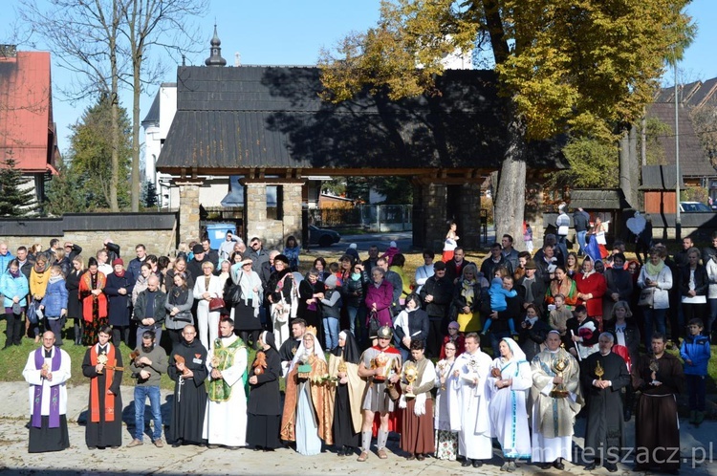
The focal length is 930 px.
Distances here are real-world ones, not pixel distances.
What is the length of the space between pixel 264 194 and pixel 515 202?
7.76 m

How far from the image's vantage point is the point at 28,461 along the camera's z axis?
11.9 metres

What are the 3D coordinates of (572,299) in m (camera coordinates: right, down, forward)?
(3.35, 0.97, 14.66)

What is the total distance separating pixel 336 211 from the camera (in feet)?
152

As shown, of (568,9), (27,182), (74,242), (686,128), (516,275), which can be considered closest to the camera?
(516,275)

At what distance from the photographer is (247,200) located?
28031 mm

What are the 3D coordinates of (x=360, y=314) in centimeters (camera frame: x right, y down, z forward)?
(4, 127, 1540)

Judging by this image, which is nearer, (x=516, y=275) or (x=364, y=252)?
(x=516, y=275)

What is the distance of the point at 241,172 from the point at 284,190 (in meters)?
1.39

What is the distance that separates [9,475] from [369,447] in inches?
176

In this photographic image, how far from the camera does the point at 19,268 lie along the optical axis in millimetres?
16891

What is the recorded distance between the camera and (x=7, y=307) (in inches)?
664

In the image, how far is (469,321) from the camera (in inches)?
571

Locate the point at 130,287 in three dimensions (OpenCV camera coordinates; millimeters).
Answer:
(-3893, 841, 15945)

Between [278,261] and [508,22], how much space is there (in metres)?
10.8

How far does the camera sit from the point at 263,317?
52.0ft

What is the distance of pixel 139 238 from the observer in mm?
27266

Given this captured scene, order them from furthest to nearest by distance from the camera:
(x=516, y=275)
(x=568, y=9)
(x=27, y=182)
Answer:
(x=27, y=182), (x=568, y=9), (x=516, y=275)

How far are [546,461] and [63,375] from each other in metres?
6.31

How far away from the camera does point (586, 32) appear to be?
878 inches

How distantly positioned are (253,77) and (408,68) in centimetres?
703

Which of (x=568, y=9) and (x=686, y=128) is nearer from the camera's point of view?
(x=568, y=9)

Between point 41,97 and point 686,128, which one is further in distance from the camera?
point 686,128
